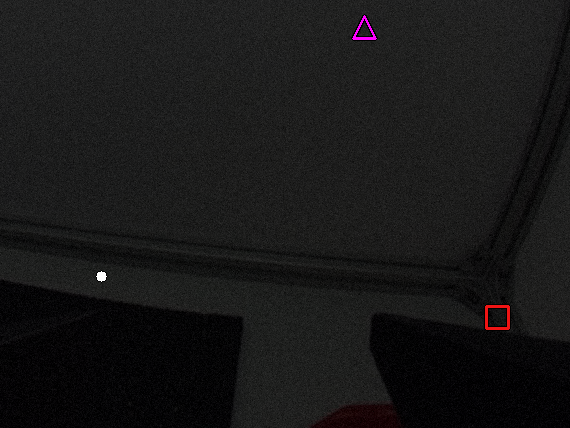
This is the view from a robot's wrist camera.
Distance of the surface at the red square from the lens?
55.9 cm.
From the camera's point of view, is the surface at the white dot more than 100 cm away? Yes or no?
No.
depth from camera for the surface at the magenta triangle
46.9 cm.
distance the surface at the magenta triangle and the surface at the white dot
48.0 cm.
